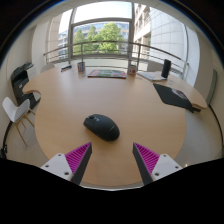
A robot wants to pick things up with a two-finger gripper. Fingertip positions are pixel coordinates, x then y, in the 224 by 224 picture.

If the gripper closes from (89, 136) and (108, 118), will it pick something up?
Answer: Yes

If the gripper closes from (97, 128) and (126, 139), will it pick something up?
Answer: No

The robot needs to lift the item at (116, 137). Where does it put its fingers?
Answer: [[102, 145], [119, 124]]

